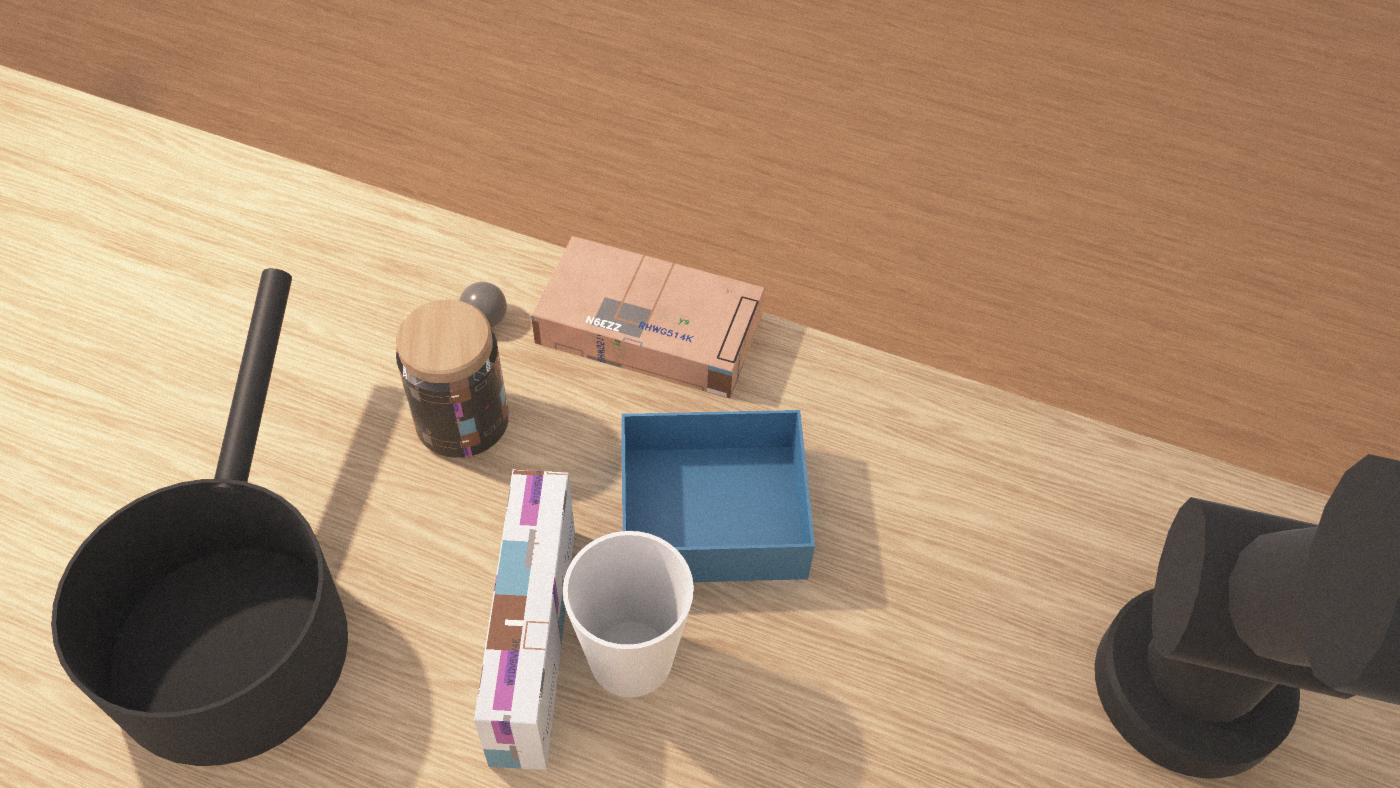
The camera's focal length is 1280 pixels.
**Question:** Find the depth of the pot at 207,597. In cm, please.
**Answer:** 92.6

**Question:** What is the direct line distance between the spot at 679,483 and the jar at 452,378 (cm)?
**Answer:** 19.5

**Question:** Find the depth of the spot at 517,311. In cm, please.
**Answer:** 109.0

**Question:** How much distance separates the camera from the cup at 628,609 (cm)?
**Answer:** 91.1

